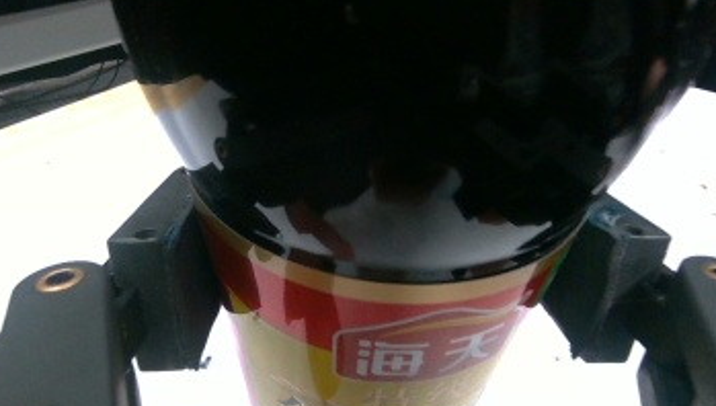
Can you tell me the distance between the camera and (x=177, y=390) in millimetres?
210

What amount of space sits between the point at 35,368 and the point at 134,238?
25 millimetres

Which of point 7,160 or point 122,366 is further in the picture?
point 7,160

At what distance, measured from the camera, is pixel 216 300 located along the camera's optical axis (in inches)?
3.76

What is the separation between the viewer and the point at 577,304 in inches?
3.58

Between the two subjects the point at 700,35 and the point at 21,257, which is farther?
the point at 21,257

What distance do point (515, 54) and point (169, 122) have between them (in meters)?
0.044

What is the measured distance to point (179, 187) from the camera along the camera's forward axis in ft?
0.308

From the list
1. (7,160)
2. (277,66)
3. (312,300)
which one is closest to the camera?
(277,66)

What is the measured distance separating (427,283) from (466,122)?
0.027 meters

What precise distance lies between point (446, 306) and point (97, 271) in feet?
0.191

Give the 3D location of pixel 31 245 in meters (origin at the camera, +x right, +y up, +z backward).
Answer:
(-0.185, -0.024, -0.246)

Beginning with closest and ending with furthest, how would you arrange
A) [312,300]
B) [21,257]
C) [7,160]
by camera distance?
[312,300] < [21,257] < [7,160]

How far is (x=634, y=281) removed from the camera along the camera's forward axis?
8.3 centimetres

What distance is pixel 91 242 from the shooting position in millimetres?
274

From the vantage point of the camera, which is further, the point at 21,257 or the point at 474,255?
the point at 21,257

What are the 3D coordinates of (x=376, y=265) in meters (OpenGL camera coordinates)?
(0.003, -0.009, -0.064)

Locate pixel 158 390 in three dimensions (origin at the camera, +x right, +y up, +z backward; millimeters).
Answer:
(-94, -89, -204)

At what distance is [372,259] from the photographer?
63mm

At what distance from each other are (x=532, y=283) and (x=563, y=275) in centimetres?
2.5

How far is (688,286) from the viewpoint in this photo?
0.240 ft

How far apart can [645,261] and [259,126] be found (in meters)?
0.074

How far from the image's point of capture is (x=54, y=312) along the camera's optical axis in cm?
6.5
